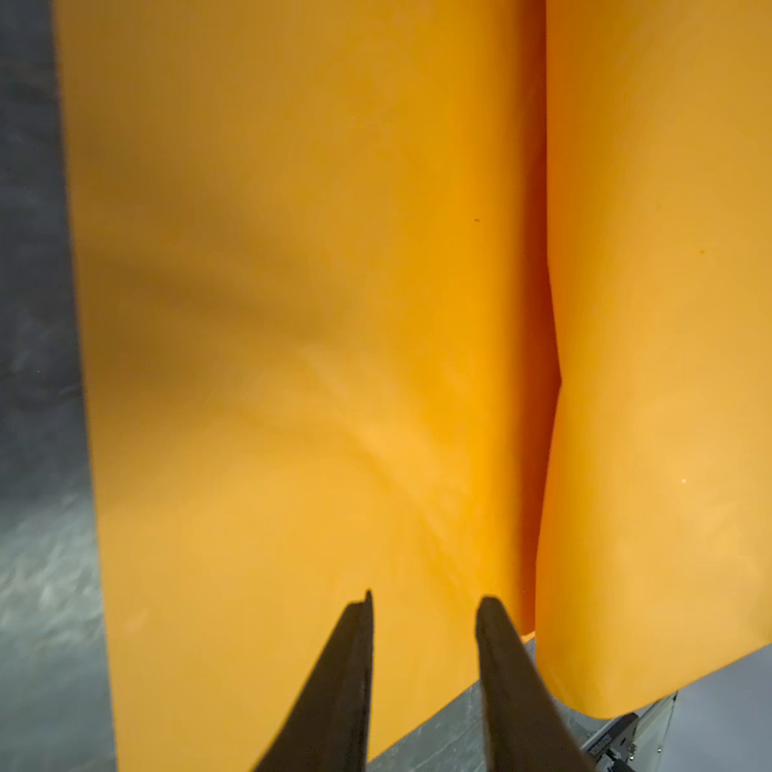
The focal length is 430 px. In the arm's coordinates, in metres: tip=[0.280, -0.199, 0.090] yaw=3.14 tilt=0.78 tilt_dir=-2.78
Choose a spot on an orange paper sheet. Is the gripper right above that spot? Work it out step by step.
Orange paper sheet: pixel (320, 269)
Spot straight below the gripper: (262, 504)
Offset right in the picture ~ 0.023 m
Offset up in the picture ~ 0.073 m
Picture right, in the arm's axes = (cos(yaw), sin(yaw)) = (cos(3.14), sin(3.14)) = (-1.000, 0.002)
Picture up, in the arm's axes = (-sin(yaw), cos(yaw)) = (-0.002, -1.000)
Move = offset right * picture right + offset up * picture up = 0.023 * (-1.000, 0.002) + 0.073 * (-0.002, -1.000) = (-0.023, -0.073) m
Target = tip + move = (0.280, -0.199) + (-0.023, -0.073) = (0.257, -0.272) m
Distance to move = sqrt((-0.023)**2 + (-0.073)**2) = 0.077 m
Lined up (within 0.02 m)? 0.077 >= 0.02, so no
